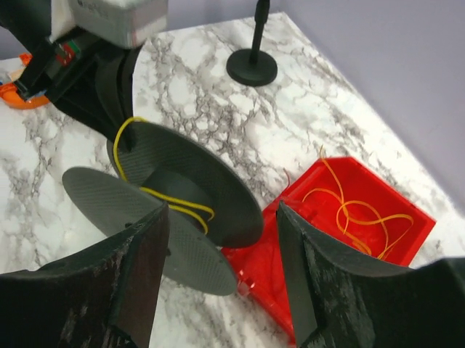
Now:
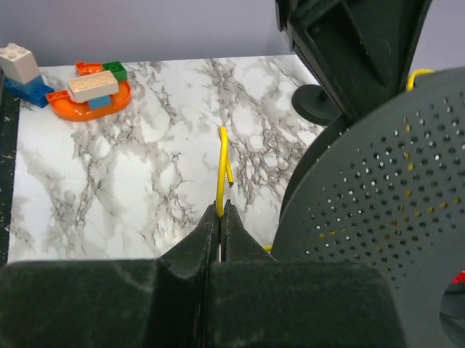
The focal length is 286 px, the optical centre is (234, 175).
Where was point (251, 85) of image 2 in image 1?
[187, 56]
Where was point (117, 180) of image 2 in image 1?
[64, 156]
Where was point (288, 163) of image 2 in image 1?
[217, 125]
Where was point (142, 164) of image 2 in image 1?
[86, 140]
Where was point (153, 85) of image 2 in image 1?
hidden
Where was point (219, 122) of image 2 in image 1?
[156, 95]
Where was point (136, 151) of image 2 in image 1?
[81, 130]
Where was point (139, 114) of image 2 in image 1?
hidden
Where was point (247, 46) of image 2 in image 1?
[185, 18]
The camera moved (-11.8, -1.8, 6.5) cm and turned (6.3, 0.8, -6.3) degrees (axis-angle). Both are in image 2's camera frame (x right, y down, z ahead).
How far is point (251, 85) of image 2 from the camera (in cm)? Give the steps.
Match in image 1: (187, 56)
Lens distortion: small
Without the rotation = (187, 56) rotated by (-6.3, -0.8, 6.3) degrees = (196, 87)
Disparity in x = 196 − 251 = -55 px
Pixels from centre = 196 − 234 = -38 px
Depth = (focal length × move right − pixels from centre × move ahead) ÷ disparity = (286 × (-11.8) − (-38) × 6.5) ÷ (-55) = (-3374.8 − (-247)) ÷ (-55) = -3127.8 ÷ (-55) = 56.9 cm
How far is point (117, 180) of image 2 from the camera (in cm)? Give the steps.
Match in image 1: (64, 156)
Lens distortion: small
Without the rotation = (64, 156) rotated by (-6.3, -0.8, 6.3) degrees = (61, 169)
Disparity in x = 61 − 117 = -56 px
Pixels from centre = 61 − 234 = -173 px
Depth = (focal length × move right − pixels from centre × move ahead) ÷ disparity = (286 × (-11.8) − (-173) × 6.5) ÷ (-56) = (-3374.8 − (-1124.5)) ÷ (-56) = -2250.3 ÷ (-56) = 40.2 cm
